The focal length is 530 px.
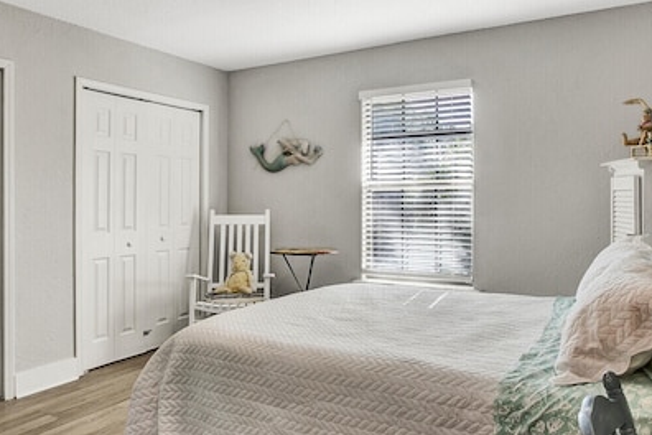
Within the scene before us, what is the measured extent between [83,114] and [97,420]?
6.97 ft

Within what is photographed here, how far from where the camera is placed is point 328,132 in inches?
183

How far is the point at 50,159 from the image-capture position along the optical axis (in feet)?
12.2

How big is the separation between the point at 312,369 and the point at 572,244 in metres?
2.41

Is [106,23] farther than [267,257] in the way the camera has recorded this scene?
No

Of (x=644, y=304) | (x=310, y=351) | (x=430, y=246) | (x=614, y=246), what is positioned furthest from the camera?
(x=430, y=246)

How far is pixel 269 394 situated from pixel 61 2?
2.84 meters

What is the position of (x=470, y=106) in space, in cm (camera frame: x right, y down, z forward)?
(109, -85, 401)

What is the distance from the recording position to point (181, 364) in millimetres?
2306

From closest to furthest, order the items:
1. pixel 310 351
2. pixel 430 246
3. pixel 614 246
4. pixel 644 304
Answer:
pixel 644 304
pixel 310 351
pixel 614 246
pixel 430 246

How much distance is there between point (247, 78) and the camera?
16.7 ft

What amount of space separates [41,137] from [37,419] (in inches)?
71.1

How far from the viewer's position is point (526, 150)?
3777 mm

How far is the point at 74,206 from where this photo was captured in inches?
152

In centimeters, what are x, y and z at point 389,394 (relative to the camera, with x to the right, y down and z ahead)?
(22, 60, 183)

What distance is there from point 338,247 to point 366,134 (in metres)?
1.00

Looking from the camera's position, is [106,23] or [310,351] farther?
[106,23]

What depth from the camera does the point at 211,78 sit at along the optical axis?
5.05m

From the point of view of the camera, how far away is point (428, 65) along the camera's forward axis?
13.6 feet

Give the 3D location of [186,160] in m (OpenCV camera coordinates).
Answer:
(-1.25, -0.52, 4.81)

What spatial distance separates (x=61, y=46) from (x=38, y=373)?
224cm

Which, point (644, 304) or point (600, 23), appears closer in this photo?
point (644, 304)

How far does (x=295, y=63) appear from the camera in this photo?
15.8ft
